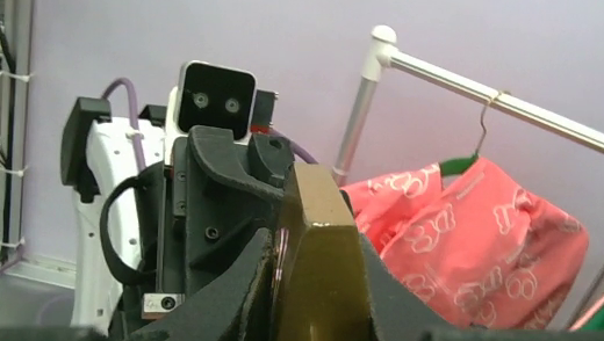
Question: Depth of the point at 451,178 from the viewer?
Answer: about 55.1 centimeters

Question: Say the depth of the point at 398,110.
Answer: about 75.6 centimeters

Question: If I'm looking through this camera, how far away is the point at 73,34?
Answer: about 73.7 centimeters

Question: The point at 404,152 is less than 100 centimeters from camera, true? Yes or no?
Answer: yes

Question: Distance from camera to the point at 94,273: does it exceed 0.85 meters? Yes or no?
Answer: no

